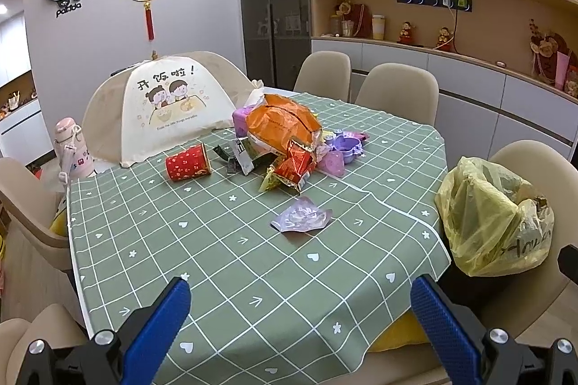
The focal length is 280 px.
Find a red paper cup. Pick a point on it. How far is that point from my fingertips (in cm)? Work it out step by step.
Where the fingertips would meet: at (298, 276), depth ≈ 13.1 cm
Red paper cup: at (187, 162), depth ≈ 50.9 cm
Forward = object depth - fingertip depth = 50.9 - 13.1 = 37.8 cm
Right of the fingertips ≈ -22.0 cm
Down from the fingertips ≈ -11.8 cm
Total distance = √(forward² + right² + down²) = √(37.8² + (-22.0)² + (-11.8)²) = 45.3 cm
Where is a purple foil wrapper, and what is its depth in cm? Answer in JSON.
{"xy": [301, 220], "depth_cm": 42.2}
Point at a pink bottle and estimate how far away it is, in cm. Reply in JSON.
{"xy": [73, 152], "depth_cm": 52.0}
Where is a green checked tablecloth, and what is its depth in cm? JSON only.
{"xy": [221, 259], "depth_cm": 36.7}
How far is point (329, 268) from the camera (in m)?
0.353
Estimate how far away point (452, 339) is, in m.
0.074
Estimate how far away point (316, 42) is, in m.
1.627
